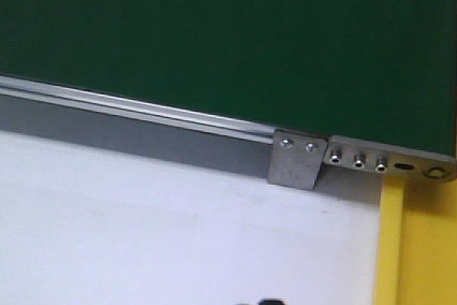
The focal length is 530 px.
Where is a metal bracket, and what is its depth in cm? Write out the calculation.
Position in the image: (297, 154)
Edges: (271, 156), (320, 165)
Size in pixels = √((320 − 271)² + (165 − 156)²) = 50 px
Real size ≈ 3.2 cm
Depth = focal length × real size / size in pixels = 530 × 3.2 / 50 = 33.9 cm
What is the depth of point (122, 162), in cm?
38.3
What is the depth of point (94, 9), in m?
0.349
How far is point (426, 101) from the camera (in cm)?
33.1
